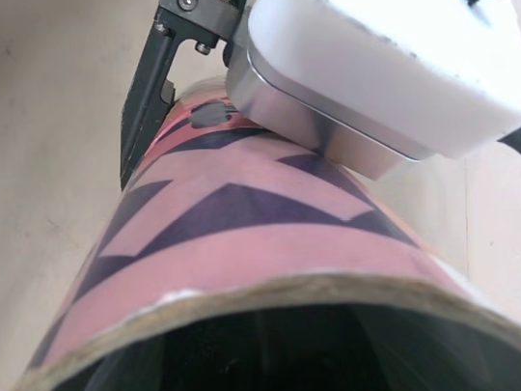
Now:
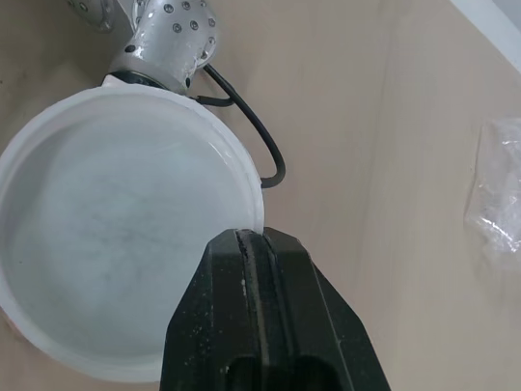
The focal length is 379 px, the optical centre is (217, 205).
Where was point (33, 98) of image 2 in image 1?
[74, 144]
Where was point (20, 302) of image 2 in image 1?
moved
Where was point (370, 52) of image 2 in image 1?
hidden
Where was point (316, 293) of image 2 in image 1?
on the gripper
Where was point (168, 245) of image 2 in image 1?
out of view
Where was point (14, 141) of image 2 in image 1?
moved
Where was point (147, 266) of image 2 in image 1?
out of view
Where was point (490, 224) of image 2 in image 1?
out of view
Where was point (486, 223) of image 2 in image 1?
out of view
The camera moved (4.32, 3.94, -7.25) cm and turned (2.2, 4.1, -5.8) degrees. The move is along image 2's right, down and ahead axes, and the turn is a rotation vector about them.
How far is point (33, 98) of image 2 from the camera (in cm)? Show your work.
In image 1: (74, 144)
Lens distortion: small
Corrected for the turn = (74, 144) rotated by (-2.2, -4.1, 5.8) degrees = (50, 141)
Parallax in y = 141 - 98 = 43 px
Pixels from centre = 141 - 205 = -64 px
Depth = (focal length * move down - pixels from centre * move ahead) / parallax = (379 * 3.94 - (-64) * (-7.25)) / 43 = (1493.26 - 464) / 43 = 1029.26 / 43 = 23.9 cm
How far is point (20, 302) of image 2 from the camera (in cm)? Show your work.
In image 1: it moved, so can't triangulate
Estimated depth: about 9.2 cm
